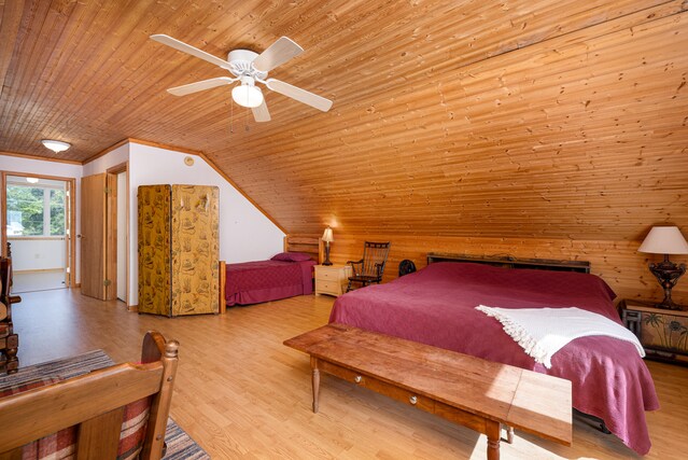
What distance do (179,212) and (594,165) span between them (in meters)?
4.63

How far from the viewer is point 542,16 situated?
1.83 meters

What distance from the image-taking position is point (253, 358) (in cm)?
285

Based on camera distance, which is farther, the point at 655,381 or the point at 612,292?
the point at 612,292

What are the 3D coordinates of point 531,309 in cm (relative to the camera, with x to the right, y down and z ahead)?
(143, 61, 237)

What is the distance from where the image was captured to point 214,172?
5395 millimetres

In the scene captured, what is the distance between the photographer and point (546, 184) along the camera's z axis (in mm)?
3072

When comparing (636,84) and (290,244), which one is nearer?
(636,84)

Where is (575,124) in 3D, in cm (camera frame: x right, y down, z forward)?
(184, -84, 247)

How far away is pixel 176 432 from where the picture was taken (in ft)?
6.05

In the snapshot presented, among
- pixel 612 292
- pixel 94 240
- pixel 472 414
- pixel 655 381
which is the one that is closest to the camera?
pixel 472 414

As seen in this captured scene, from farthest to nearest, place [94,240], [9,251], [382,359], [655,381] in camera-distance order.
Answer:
[94,240] → [9,251] → [655,381] → [382,359]

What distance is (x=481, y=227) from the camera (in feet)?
13.1

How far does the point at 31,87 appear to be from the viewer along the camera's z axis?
9.35ft

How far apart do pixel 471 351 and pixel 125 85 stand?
3.57m

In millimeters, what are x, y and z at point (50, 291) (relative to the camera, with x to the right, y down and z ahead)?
(-5241, 1094, 5569)

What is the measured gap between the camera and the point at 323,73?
250 cm

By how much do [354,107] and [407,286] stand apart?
6.12 feet

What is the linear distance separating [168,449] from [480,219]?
3672 millimetres

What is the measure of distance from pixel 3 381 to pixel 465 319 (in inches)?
138

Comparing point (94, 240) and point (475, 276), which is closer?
point (475, 276)

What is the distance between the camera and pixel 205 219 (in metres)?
4.32

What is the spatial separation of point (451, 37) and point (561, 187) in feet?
6.39
